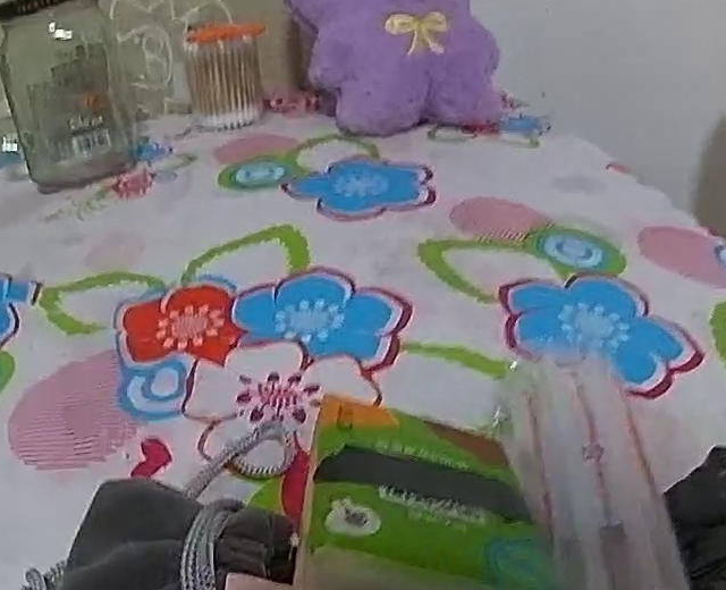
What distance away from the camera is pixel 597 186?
402 millimetres

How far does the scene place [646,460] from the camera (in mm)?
164

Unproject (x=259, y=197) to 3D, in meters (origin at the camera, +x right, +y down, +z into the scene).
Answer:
(-0.056, -0.056, 0.390)

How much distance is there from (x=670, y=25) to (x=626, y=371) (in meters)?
0.560

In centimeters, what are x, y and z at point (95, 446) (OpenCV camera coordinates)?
(-9.0, 4.8, 22.0)

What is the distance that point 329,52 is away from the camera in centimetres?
47.7

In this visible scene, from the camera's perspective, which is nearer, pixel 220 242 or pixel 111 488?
pixel 111 488

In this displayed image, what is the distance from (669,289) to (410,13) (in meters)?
0.273

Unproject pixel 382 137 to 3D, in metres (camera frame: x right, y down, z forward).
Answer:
(0.015, -0.109, 0.474)

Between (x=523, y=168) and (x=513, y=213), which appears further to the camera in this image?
(x=523, y=168)

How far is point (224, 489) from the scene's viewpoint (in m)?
0.201

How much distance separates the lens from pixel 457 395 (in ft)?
0.771

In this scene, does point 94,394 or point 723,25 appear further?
point 723,25

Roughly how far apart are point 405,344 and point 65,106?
11.48 inches

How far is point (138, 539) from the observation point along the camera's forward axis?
0.476 ft

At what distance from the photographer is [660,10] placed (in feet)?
2.085

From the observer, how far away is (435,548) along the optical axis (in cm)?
12.3

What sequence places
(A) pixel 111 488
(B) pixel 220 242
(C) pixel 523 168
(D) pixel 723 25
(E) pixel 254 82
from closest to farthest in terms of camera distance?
(A) pixel 111 488
(B) pixel 220 242
(C) pixel 523 168
(E) pixel 254 82
(D) pixel 723 25

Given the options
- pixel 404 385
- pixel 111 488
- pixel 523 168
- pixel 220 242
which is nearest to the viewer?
pixel 111 488

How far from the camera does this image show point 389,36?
0.461 meters

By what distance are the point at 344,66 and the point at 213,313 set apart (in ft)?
0.835

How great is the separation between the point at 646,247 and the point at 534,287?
8.2 cm

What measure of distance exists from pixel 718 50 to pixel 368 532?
0.749 meters
